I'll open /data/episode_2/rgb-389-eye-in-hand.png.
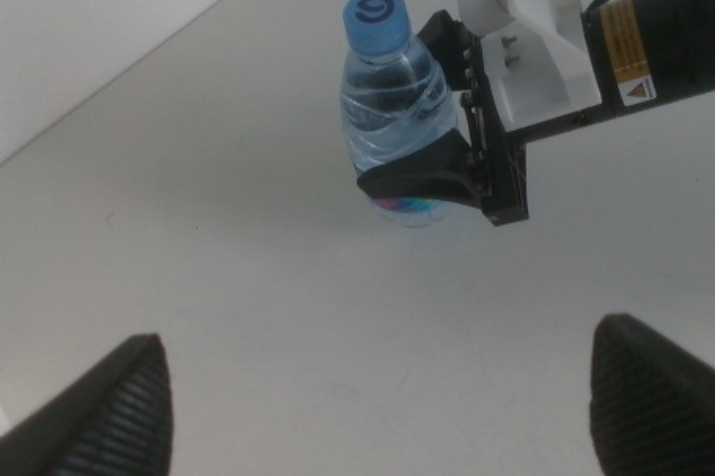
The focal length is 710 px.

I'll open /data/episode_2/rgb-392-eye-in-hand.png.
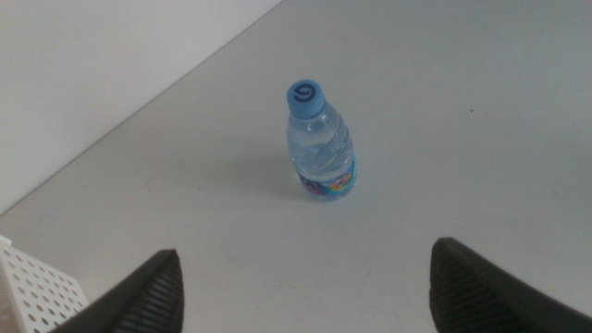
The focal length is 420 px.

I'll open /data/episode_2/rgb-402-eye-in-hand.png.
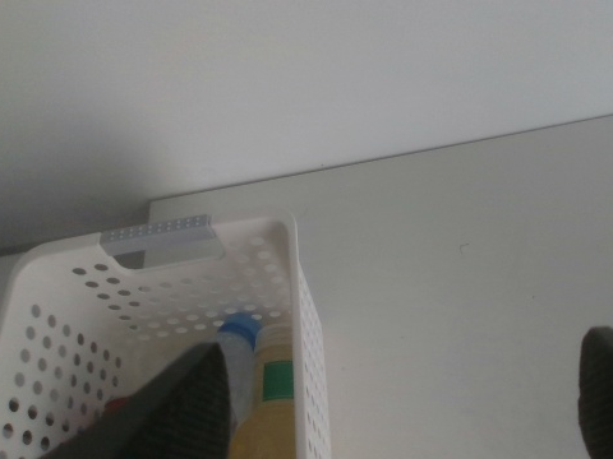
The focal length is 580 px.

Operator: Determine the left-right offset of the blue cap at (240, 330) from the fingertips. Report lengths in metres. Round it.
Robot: Probably 0.12 meters left.
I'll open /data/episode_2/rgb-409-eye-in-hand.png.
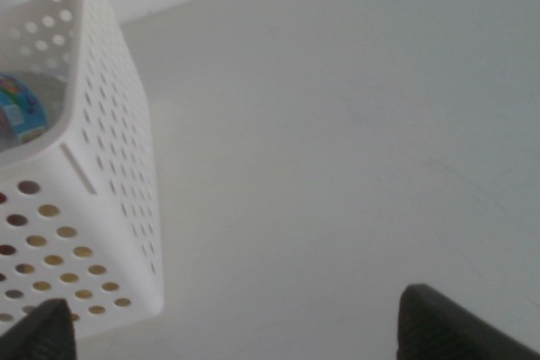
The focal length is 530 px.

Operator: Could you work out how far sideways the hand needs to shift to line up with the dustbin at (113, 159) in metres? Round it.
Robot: 0.06 meters left to line up with the dustbin at (113, 159).
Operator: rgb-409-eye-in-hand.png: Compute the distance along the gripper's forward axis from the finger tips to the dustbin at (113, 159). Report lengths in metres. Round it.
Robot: 0.16 meters more.
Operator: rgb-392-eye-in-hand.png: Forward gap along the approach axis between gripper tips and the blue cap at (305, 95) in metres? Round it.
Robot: Roughly 0.25 meters.
